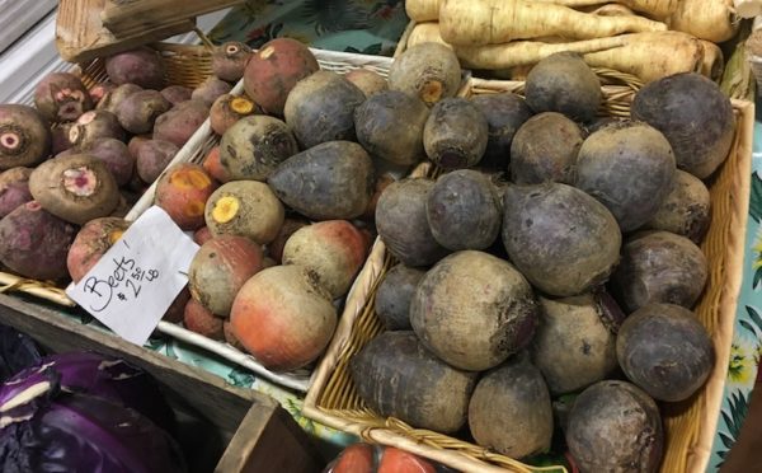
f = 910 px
deeper of the orange beet at pixel (x=283, y=318) and the dark purple beet at pixel (x=61, y=97):
the dark purple beet
estimated depth of the parsnip at pixel (x=596, y=51):
0.817 meters
z offset the spot at pixel (x=257, y=84) from the beet with cut top at pixel (x=474, y=310):
0.200 meters
the purple beet at pixel (x=137, y=68) vs the spot at pixel (x=492, y=280) closest:
the spot at pixel (x=492, y=280)
distance from camera to the spot at pixel (x=504, y=398):
0.614 meters
the spot at pixel (x=412, y=244) depth:
0.675 meters
measured distance the orange beet at pixel (x=283, y=318) to the dark purple beet at pixel (x=61, y=97):
0.414 meters
estimated 3D distance, the parsnip at pixel (x=596, y=51) to the beet with cut top at pixel (x=474, y=310):
0.325 meters
